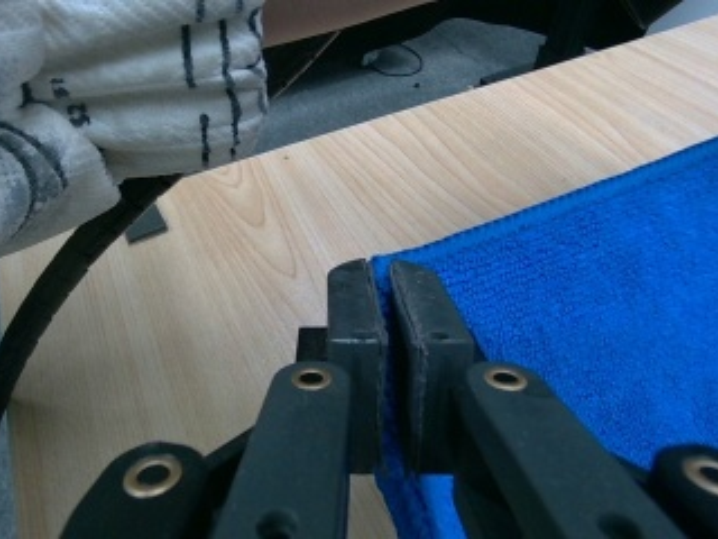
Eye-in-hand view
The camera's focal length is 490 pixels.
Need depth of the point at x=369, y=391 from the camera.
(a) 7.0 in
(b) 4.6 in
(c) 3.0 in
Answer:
c
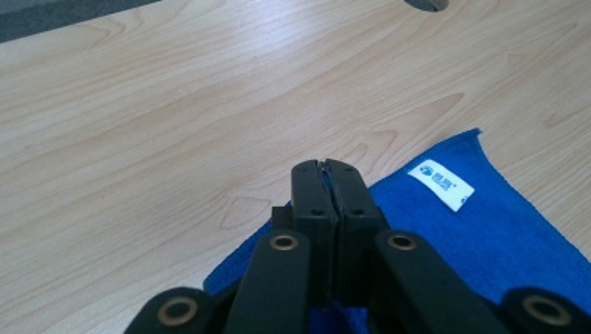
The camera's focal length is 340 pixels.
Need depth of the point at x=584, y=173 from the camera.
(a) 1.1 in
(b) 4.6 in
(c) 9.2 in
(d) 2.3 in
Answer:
c
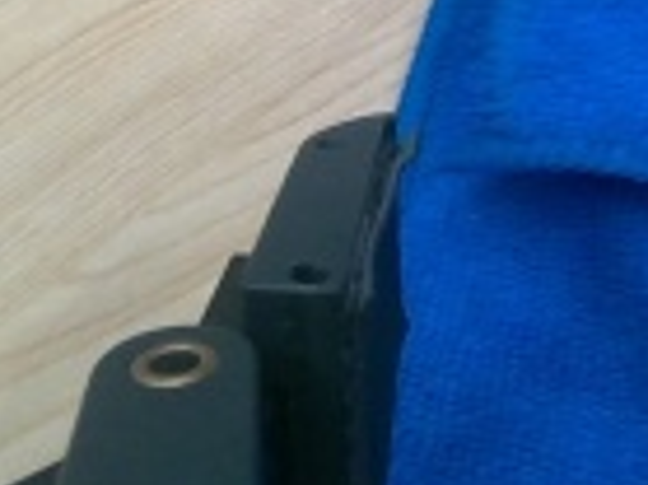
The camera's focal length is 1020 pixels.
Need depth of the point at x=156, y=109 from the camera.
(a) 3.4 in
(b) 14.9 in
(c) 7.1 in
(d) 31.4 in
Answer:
c
